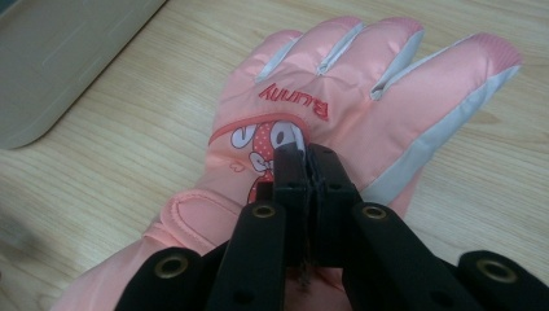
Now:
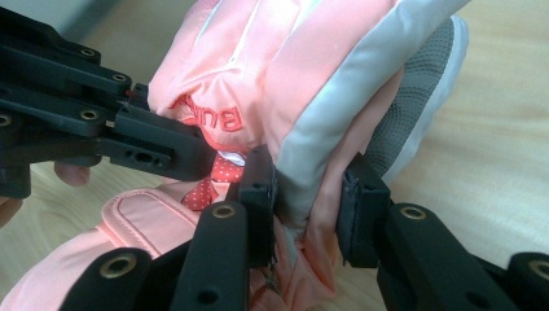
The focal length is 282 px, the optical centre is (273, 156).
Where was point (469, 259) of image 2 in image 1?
on the gripper
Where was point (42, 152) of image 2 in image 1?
moved
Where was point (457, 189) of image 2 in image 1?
[438, 183]
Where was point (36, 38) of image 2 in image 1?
moved
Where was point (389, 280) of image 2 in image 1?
on the gripper
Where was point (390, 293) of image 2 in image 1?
on the gripper
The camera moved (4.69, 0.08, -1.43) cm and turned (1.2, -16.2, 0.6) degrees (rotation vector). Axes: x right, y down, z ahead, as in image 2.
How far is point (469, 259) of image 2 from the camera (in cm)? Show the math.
In image 1: it moves with the camera, so can't triangulate
Estimated depth ≈ 5.4 cm
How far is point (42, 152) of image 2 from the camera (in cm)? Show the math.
In image 1: it moved, so can't triangulate
Estimated depth ≈ 8.5 cm
